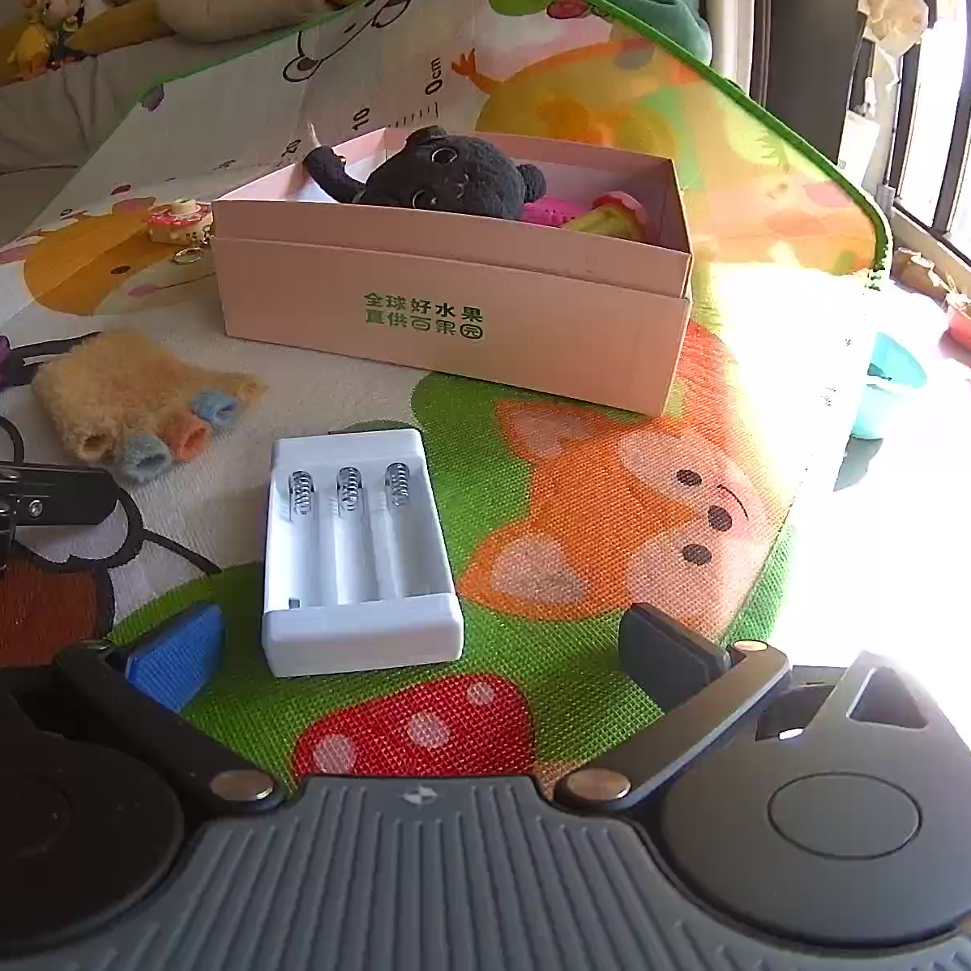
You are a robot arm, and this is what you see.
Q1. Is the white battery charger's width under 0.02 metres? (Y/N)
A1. N

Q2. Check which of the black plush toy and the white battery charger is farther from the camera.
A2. the black plush toy

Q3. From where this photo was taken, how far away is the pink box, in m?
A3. about 0.225 metres

